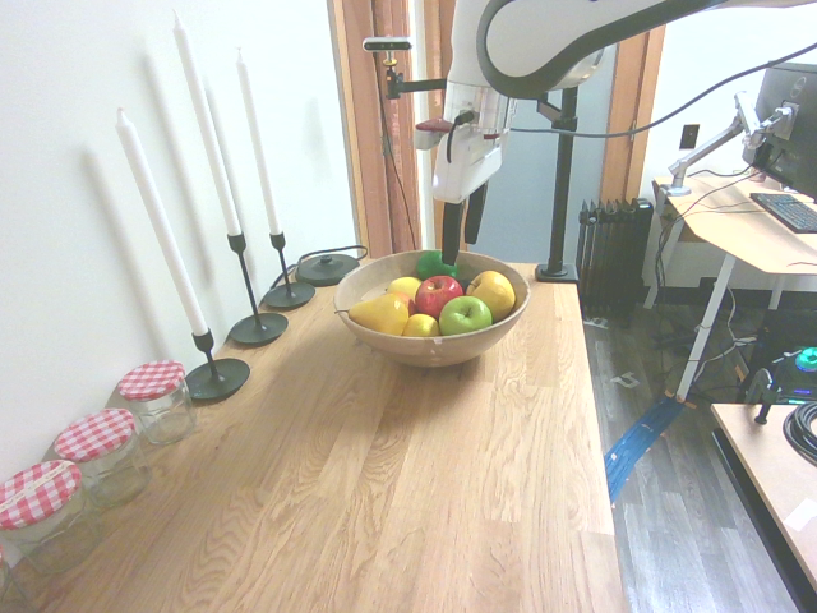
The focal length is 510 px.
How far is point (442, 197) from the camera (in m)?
0.59
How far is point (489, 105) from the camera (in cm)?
58.2
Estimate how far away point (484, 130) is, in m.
0.61
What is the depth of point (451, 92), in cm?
59.7
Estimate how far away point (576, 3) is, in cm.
42.6
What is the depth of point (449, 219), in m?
0.64
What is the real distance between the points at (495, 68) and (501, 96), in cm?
11.0
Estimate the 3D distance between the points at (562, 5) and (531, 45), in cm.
3.7
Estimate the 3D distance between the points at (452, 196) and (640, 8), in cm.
24.7
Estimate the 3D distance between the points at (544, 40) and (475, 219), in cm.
31.0
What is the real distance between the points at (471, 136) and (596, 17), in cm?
17.6
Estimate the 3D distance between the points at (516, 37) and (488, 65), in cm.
4.0
